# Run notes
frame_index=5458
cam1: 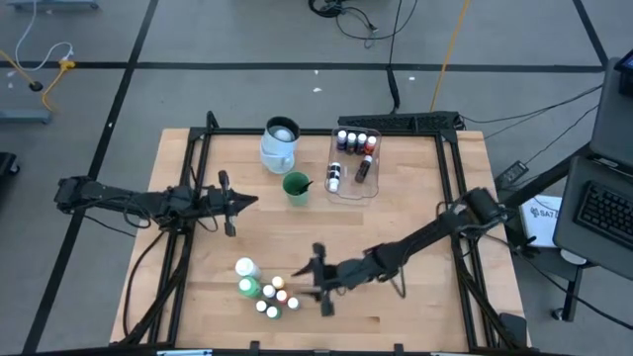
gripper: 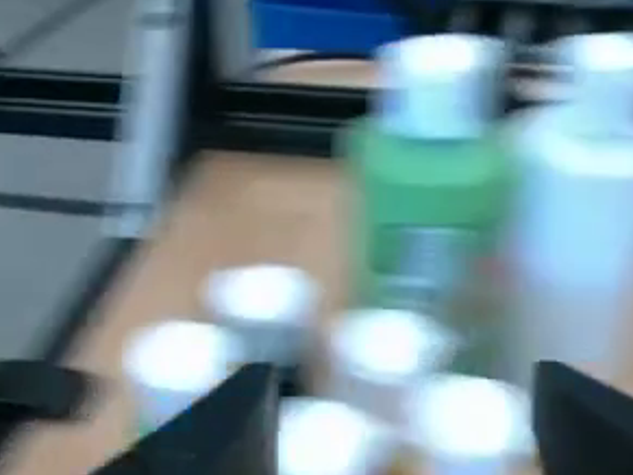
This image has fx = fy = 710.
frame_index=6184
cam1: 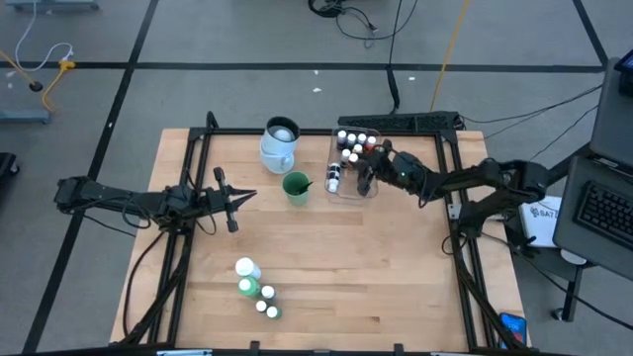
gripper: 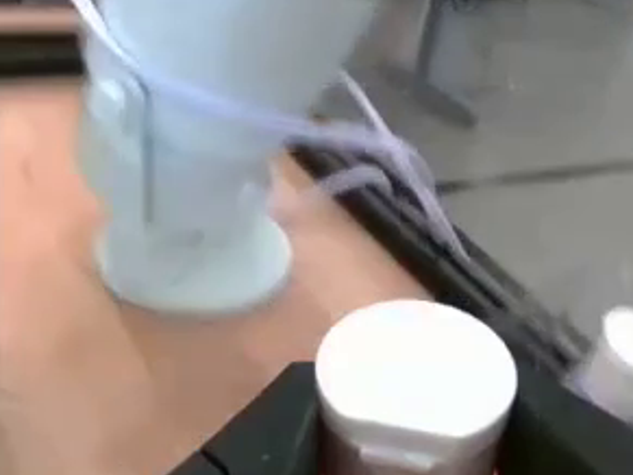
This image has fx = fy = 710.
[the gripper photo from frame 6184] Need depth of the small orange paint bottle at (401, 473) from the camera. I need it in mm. 85 millimetres
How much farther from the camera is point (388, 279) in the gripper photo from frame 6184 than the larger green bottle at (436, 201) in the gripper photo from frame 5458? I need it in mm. 192 millimetres
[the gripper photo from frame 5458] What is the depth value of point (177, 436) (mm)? 77 millimetres
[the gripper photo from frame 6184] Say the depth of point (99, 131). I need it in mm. 295 millimetres
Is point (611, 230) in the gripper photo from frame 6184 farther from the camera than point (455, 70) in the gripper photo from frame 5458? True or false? true
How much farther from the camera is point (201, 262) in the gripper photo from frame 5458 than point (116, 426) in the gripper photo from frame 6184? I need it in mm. 110 millimetres
